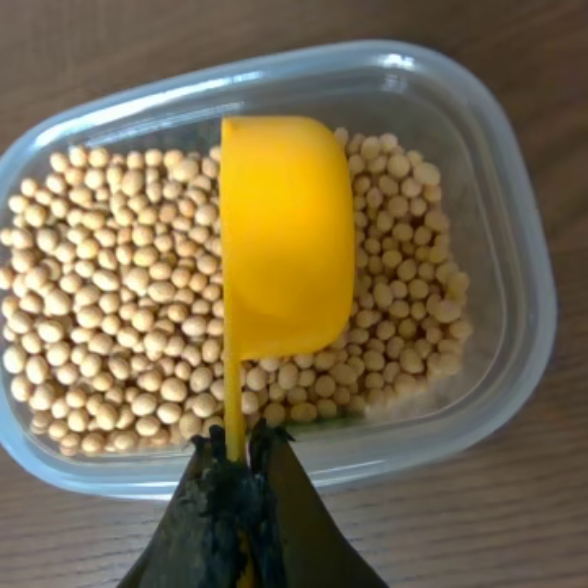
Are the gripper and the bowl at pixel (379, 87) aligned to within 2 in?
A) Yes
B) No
B) No

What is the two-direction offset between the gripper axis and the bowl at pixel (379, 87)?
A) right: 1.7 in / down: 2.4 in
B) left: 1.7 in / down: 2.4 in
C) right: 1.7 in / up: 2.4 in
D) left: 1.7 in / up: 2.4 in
C) right: 1.7 in / up: 2.4 in

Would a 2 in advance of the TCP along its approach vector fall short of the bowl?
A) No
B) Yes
B) Yes

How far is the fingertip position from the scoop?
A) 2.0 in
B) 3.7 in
A) 2.0 in

